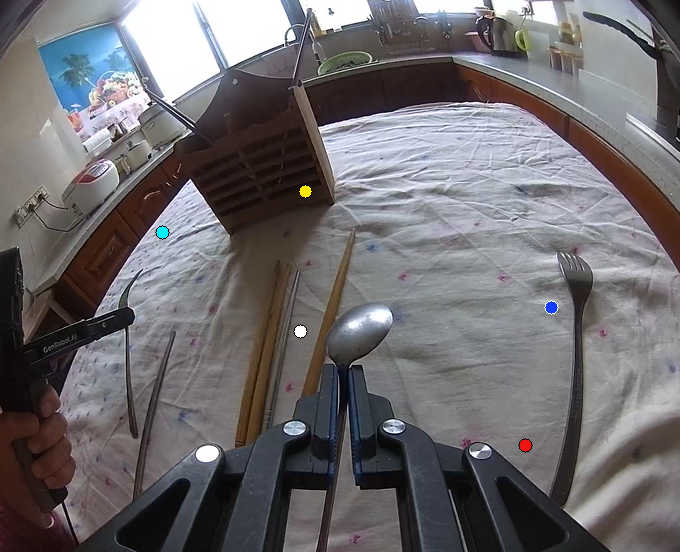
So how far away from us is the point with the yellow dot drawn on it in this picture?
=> That's 0.302 meters.
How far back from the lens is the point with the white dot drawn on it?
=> 0.202 meters from the camera.
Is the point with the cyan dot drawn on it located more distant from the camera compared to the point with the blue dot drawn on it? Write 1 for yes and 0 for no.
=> 1
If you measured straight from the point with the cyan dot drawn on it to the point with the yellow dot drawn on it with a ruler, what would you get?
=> 0.322 meters or so.
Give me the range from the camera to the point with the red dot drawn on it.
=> Looks like 0.105 meters.
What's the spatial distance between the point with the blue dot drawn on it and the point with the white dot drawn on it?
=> Just about 0.182 meters.
